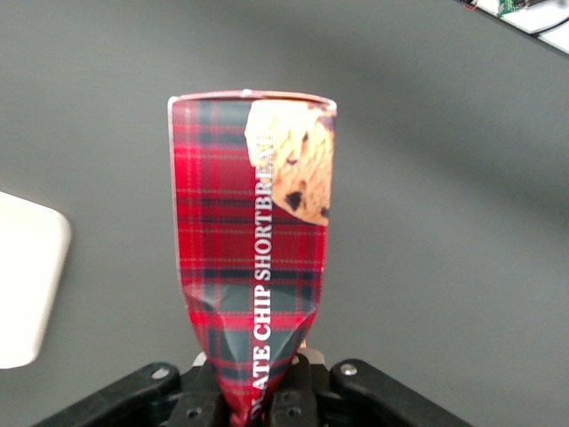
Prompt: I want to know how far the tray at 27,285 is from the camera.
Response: around 47.2 centimeters

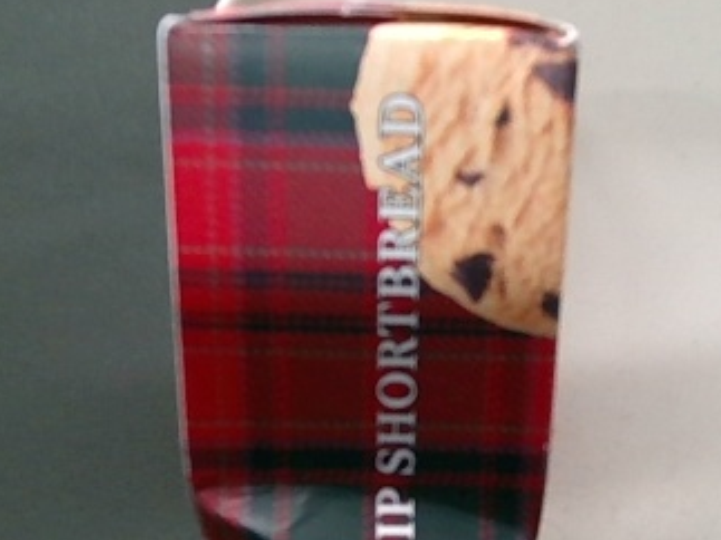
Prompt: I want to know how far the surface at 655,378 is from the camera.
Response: around 19.9 centimeters

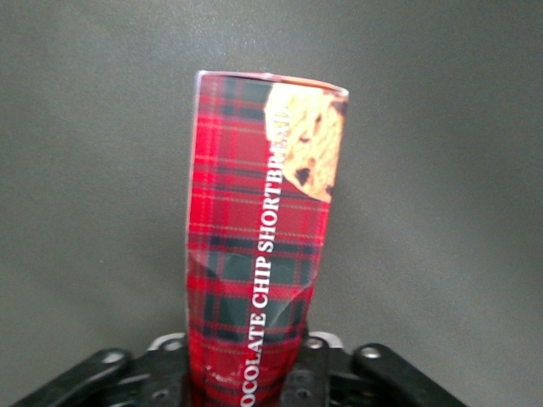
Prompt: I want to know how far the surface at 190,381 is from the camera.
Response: around 10.7 centimeters

